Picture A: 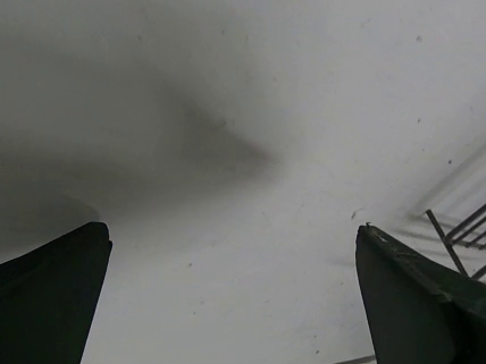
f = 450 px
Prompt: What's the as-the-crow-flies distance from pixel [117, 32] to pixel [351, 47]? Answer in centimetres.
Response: That's roughly 7.4 centimeters.

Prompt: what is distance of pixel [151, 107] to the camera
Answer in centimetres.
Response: Roughly 12.6 centimeters.

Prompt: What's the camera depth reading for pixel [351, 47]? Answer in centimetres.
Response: It's 14.2 centimeters away.

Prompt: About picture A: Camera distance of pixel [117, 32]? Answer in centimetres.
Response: Somewhere near 10.6 centimeters.

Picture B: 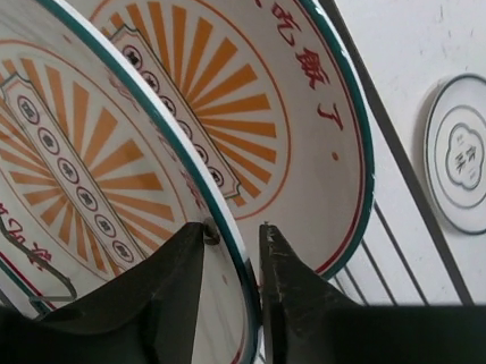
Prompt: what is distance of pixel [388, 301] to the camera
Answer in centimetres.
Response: About 44.2 centimeters from the camera.

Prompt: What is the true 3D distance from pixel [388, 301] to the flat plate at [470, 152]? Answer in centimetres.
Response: Looks like 20.8 centimeters.

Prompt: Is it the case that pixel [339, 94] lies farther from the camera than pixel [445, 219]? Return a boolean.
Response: False

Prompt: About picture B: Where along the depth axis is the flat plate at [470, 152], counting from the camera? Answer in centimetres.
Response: Estimated at 51.4 centimeters.

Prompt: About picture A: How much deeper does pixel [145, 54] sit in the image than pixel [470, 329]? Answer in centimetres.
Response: Approximately 4.1 centimeters.

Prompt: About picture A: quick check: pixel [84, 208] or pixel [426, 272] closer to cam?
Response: Pixel [426, 272] is in front.

